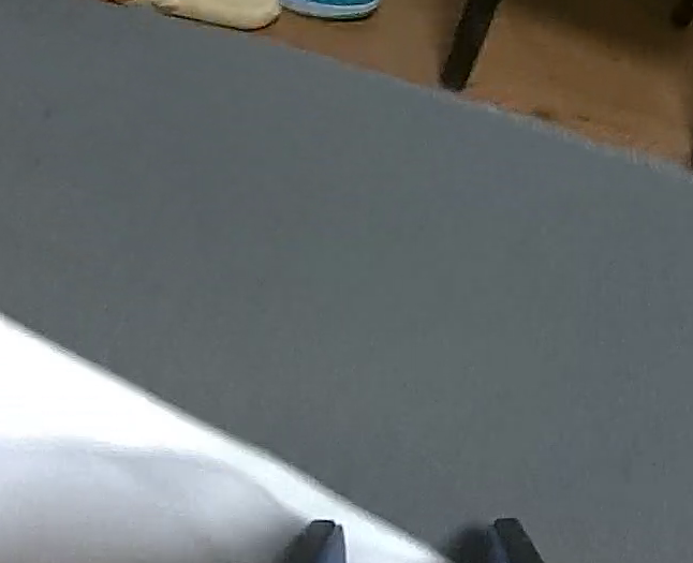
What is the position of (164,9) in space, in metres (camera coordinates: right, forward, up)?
(-0.243, 0.996, 0.360)

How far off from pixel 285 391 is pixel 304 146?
8.3 cm

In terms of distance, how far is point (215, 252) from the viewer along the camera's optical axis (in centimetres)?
21.6

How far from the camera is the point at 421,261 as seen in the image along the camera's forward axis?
224mm

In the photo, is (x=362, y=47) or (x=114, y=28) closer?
(x=114, y=28)

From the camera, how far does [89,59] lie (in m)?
0.252

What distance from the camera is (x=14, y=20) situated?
26.0 cm

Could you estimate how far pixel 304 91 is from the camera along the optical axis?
0.842 ft

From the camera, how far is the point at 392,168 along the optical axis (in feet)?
0.798

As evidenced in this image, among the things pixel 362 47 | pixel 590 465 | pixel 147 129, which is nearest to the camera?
pixel 590 465

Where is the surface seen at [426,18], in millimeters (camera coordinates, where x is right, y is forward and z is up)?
(108, 1097, 377)

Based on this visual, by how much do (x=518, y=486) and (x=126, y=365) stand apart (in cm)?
10.2

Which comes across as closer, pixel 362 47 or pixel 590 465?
pixel 590 465

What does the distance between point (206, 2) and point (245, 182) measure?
0.851 m

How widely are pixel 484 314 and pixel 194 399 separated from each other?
3.22 inches

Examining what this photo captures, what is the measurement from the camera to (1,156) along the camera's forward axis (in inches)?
8.77

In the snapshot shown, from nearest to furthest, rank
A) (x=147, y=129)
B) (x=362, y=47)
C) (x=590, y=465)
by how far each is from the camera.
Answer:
(x=590, y=465) → (x=147, y=129) → (x=362, y=47)

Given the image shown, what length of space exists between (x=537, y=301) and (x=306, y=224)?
69 mm

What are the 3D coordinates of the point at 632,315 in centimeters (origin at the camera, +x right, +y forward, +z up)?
(8.4, 22.6, -0.9)

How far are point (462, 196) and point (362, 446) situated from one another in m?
0.089

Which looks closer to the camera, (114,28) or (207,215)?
(207,215)

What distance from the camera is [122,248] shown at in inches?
8.34

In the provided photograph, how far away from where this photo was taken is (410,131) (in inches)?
9.96
